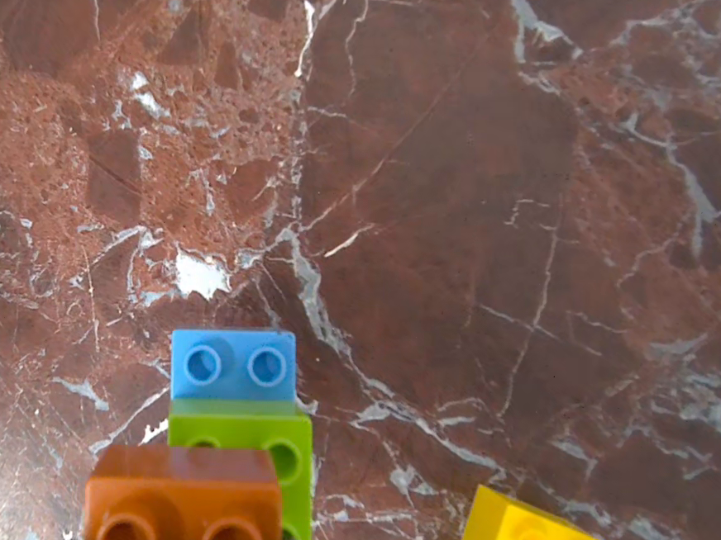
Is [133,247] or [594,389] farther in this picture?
[594,389]

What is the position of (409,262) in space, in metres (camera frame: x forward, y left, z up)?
(0.215, -0.015, 0.002)

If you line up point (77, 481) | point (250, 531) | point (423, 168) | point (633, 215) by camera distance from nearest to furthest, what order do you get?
point (250, 531), point (77, 481), point (423, 168), point (633, 215)

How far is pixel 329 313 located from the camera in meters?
0.207

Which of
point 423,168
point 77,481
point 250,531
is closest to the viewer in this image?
point 250,531

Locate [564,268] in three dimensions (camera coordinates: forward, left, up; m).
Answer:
(0.231, -0.067, 0.001)

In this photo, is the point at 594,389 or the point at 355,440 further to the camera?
the point at 594,389

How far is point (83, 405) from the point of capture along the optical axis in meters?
0.180

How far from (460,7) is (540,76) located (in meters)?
0.037

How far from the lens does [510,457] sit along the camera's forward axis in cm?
22.3

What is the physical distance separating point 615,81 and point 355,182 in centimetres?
10.0

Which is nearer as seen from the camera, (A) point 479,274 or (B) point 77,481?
(B) point 77,481

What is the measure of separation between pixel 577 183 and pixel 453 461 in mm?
103

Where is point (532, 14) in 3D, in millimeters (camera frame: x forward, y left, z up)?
(232, -58, 88)

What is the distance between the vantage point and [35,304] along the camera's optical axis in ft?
0.577

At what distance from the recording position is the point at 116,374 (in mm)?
184

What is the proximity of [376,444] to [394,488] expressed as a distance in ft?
0.050

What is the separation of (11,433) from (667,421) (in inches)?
9.05

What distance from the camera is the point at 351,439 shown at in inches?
8.17

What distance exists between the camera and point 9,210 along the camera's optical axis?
17.4 centimetres

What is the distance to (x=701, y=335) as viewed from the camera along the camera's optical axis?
0.244 m

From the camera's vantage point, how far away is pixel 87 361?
181 mm

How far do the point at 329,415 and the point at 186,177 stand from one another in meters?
0.094
